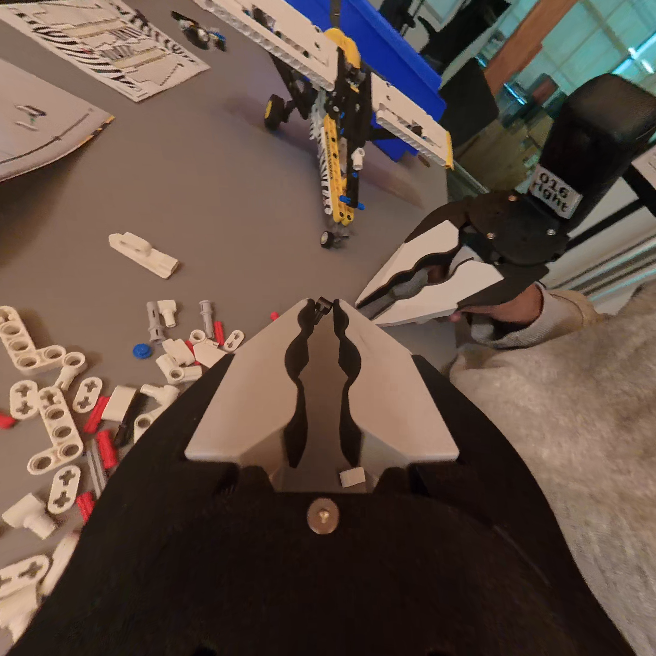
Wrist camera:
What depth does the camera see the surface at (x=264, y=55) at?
15.8 inches

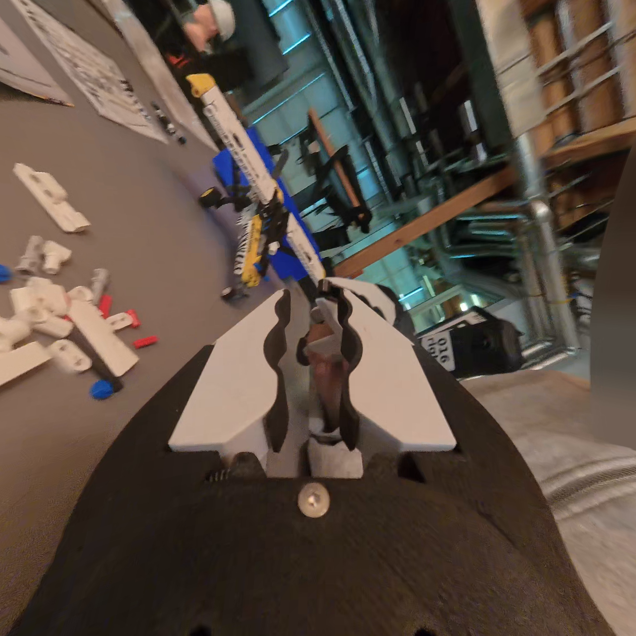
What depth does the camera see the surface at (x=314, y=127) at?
66.1 inches

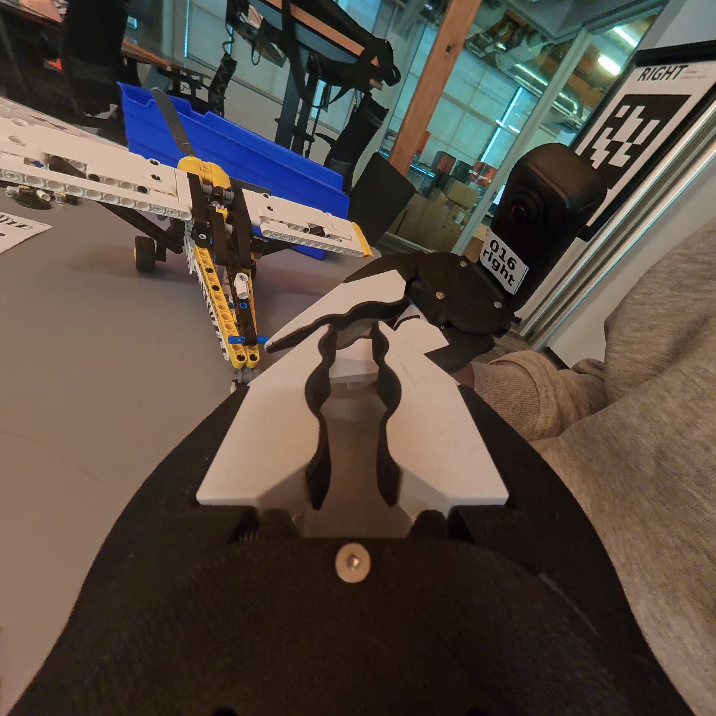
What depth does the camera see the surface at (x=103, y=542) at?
5.0 inches

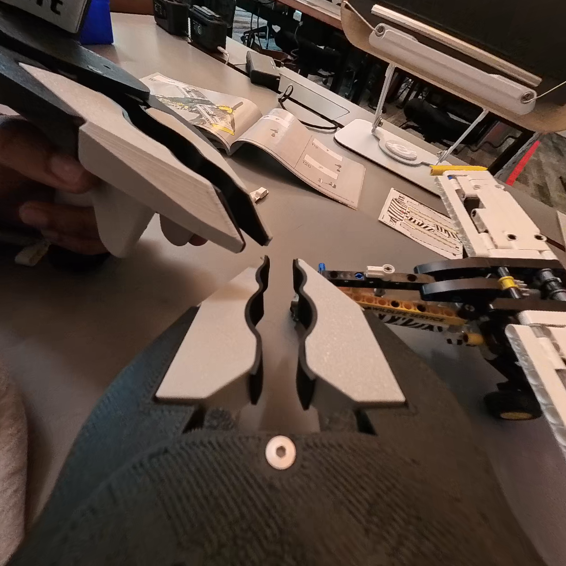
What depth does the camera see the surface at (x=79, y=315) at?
6.3 inches

